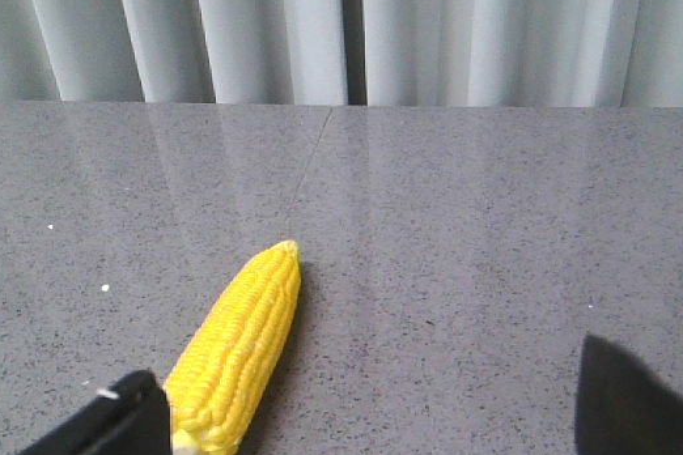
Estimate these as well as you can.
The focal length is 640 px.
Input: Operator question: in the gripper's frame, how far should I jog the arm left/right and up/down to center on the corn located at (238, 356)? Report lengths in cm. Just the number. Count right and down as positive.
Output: (-7.0, 10.5)
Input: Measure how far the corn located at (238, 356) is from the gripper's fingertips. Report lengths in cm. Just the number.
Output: 23.0
